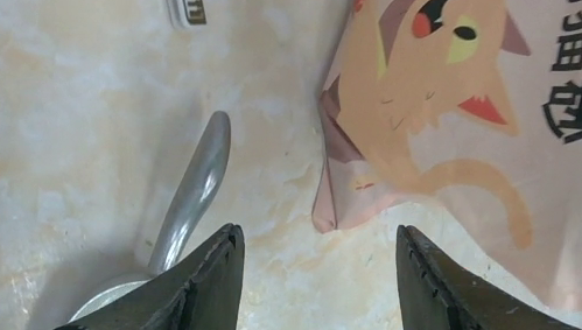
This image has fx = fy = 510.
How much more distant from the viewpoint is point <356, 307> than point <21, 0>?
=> 5.2 in
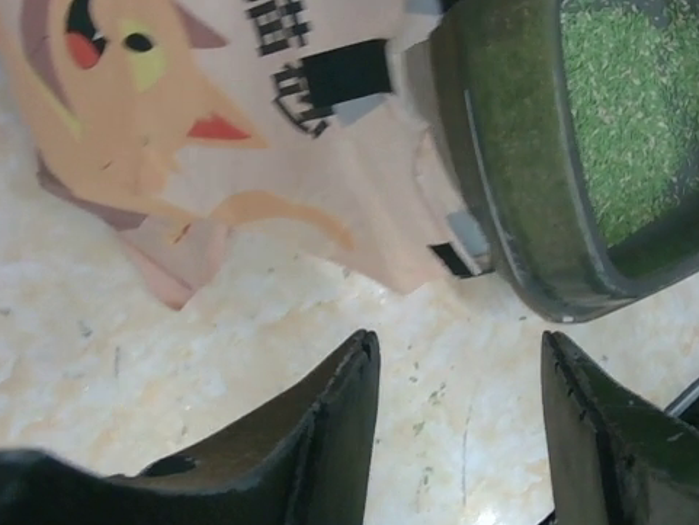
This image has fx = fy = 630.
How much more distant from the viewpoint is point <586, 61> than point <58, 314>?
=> 4.4 in
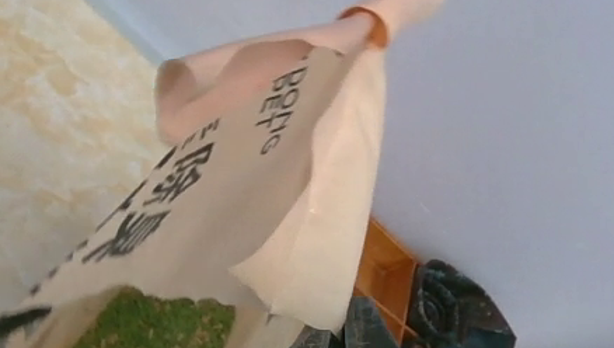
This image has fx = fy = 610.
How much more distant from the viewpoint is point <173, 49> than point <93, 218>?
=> 4.4 in
